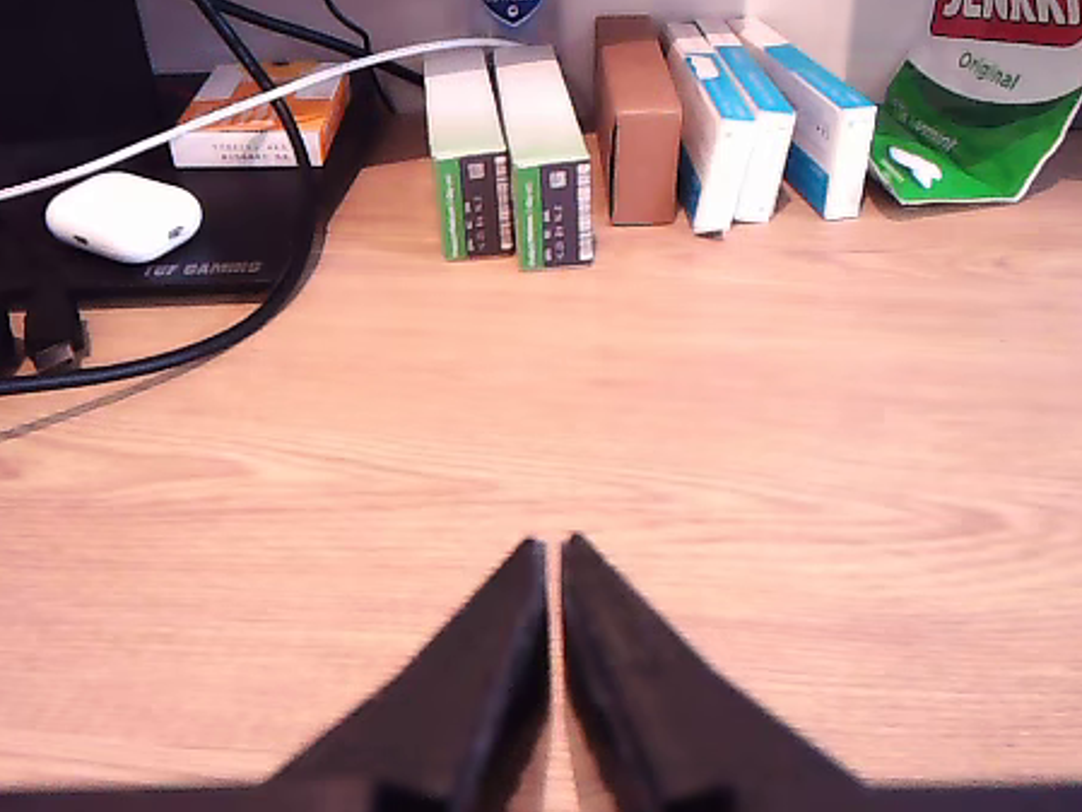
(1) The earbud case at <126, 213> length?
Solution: 6.1 cm
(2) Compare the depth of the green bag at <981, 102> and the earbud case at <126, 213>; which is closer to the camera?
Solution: The earbud case
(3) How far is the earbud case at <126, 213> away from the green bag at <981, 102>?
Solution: 39.3 cm
